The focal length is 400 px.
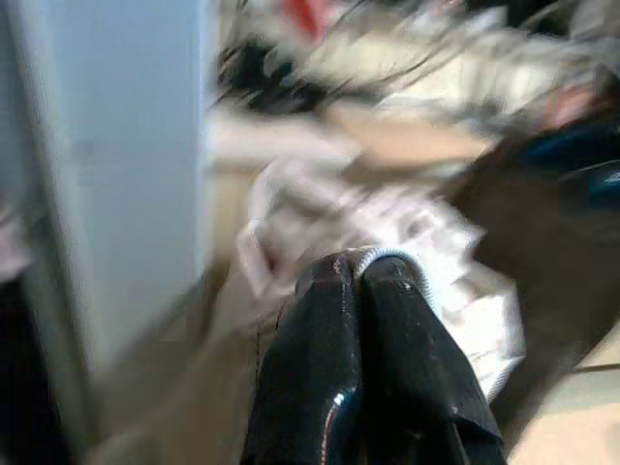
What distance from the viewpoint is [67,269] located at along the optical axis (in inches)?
15.52

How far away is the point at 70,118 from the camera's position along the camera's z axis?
12.72 inches

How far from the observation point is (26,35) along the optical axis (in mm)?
286

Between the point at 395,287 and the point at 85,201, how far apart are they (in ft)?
1.200

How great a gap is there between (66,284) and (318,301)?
1.446 ft

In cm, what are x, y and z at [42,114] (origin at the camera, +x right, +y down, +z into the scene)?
(-21.7, -9.4, 31.2)

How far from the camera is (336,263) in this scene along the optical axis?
85 mm

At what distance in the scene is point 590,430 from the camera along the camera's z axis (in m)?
0.821

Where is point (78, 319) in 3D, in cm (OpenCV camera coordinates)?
(-25.6, 9.5, 42.7)

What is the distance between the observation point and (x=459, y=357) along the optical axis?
0.063 meters

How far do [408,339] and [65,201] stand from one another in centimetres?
37.4

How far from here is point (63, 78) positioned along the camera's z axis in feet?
1.012

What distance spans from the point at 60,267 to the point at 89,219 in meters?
0.082

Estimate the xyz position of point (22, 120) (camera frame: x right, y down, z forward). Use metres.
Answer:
(-0.241, -0.093, 0.323)

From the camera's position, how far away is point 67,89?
0.313 metres

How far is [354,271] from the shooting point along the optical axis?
0.084m
